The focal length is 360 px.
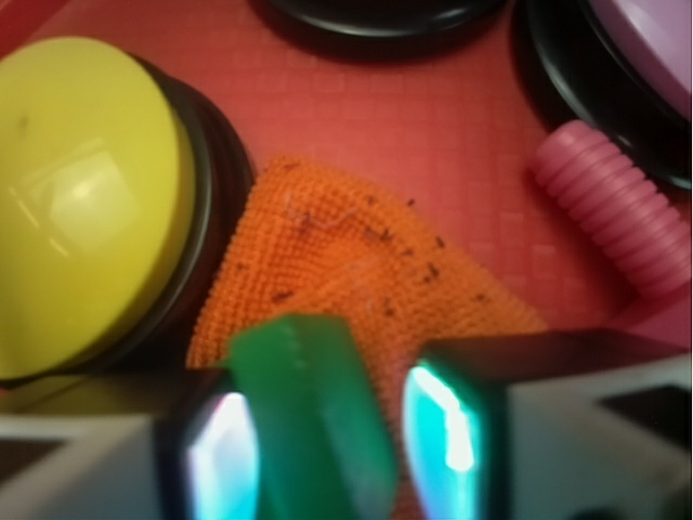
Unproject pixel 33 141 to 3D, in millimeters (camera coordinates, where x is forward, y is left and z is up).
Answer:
(62, 56, 23)

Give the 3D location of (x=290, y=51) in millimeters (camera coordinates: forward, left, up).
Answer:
(105, 12, 64)

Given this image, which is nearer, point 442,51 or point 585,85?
point 585,85

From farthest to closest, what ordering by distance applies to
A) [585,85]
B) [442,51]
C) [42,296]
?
1. [442,51]
2. [585,85]
3. [42,296]

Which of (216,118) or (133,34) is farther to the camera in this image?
(133,34)

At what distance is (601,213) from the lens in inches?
2.95

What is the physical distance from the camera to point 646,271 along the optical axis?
71 millimetres

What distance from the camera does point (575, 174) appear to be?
0.077m

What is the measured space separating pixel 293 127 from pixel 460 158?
0.047m

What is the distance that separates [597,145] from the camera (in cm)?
7.7

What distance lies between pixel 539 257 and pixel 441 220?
0.089 feet

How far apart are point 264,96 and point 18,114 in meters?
0.061

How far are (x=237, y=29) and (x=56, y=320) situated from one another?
0.099 m

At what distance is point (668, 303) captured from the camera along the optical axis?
0.063 meters

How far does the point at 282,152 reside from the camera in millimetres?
99

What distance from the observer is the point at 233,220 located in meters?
0.079

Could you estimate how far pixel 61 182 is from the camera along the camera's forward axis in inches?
2.41

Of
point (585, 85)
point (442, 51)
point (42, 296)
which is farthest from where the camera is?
point (442, 51)

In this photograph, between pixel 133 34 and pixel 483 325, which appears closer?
pixel 483 325

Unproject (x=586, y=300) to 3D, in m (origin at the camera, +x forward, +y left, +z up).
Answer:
(0.088, -0.066, -0.009)

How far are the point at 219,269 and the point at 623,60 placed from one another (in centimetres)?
10.1

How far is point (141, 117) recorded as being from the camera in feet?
0.215

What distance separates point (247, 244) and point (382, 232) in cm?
2.8
